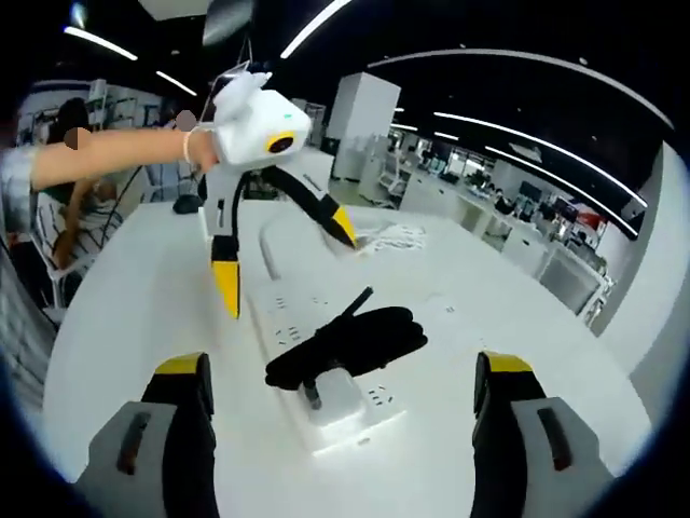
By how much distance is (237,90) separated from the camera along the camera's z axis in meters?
0.126

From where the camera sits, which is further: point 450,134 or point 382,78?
point 450,134

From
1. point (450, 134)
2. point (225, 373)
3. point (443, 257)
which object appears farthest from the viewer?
point (450, 134)

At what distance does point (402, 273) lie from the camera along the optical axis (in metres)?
0.438

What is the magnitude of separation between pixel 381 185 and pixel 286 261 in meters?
3.535

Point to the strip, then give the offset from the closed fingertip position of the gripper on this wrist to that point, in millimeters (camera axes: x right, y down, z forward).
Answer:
(297, 324), offset (-59, 13, 103)

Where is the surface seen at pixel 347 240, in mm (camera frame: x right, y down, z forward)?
(6, -23, 277)

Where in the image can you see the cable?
(345, 343)

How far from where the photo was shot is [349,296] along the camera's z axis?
1.124 ft

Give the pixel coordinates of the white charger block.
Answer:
[336, 395]

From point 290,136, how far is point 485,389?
205 millimetres

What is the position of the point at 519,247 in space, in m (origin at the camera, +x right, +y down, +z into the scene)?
(1.659, -0.112, 1.684)

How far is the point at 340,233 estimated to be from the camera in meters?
0.270

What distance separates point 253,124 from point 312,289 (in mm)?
203

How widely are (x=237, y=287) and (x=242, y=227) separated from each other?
12.16 inches

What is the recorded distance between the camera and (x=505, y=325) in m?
0.358

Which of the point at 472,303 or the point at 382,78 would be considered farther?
the point at 382,78

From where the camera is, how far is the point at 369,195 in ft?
12.744

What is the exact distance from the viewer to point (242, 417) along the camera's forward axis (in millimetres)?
153

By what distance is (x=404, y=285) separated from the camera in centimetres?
40.2
